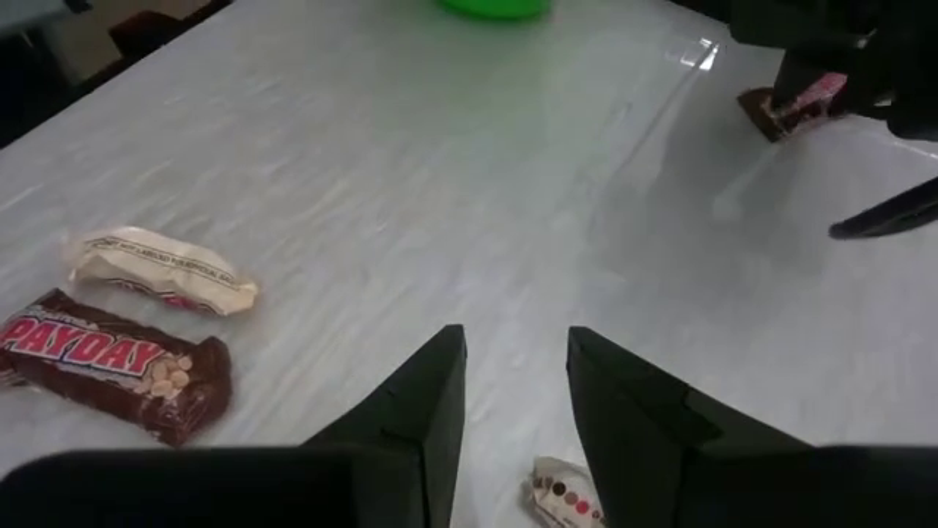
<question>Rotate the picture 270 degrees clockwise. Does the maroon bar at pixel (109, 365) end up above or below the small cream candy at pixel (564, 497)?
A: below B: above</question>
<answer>A</answer>
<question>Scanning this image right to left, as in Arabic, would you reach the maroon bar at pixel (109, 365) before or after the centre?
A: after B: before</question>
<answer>A</answer>
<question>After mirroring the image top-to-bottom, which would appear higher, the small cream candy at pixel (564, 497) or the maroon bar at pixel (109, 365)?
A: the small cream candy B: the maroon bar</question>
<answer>A</answer>
